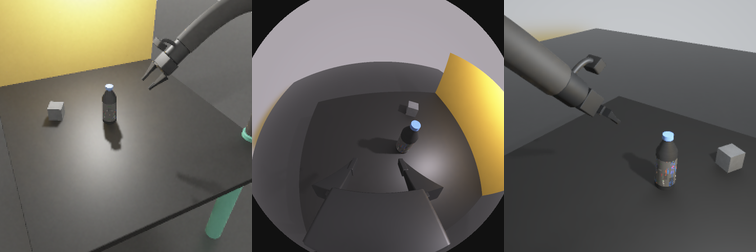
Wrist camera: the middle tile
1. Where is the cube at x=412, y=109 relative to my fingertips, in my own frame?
right by 182 millimeters / up by 98 millimeters / forward by 334 millimeters
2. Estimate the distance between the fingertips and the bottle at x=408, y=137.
about 160 millimeters
